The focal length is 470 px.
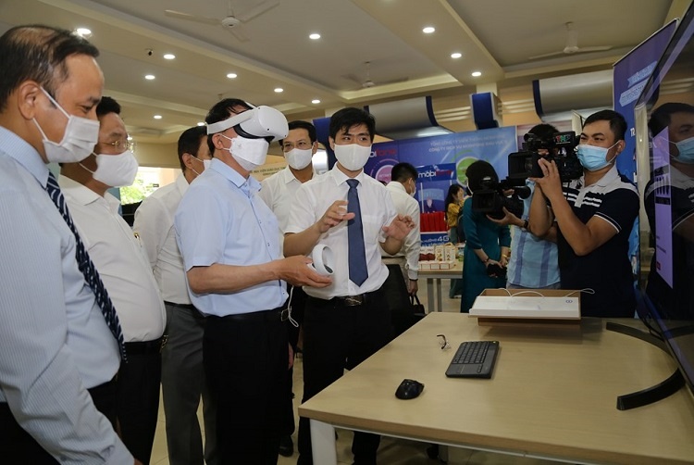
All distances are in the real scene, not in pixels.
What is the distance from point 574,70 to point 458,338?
25.5 ft

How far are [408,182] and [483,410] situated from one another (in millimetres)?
3380

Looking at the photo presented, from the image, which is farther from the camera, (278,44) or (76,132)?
(278,44)

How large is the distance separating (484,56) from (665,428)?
6.68 metres

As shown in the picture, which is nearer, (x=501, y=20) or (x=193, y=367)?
(x=193, y=367)

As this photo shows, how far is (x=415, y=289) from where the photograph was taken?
12.3 ft

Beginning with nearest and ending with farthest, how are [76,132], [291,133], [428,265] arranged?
[76,132] → [291,133] → [428,265]

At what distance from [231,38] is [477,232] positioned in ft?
14.1

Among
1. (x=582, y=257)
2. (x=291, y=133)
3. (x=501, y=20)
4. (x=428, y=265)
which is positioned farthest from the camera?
(x=501, y=20)

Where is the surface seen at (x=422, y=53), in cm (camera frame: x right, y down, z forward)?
(108, -256, 677)

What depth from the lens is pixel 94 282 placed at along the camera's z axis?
1.08 m

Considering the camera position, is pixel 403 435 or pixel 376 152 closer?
pixel 403 435

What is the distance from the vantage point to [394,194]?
12.1ft

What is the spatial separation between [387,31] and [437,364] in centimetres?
558

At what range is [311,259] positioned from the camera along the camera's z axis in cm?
161

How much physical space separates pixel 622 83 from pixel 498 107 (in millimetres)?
4353

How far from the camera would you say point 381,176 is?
326 inches

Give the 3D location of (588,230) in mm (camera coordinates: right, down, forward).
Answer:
(1042, -10, 2043)

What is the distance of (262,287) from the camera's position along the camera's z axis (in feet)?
5.57

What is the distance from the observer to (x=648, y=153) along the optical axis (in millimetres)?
1619

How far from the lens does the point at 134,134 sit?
465 inches

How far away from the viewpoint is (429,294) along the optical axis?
4492 mm

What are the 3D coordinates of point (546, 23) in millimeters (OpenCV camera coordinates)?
(2635, -2757, 6246)
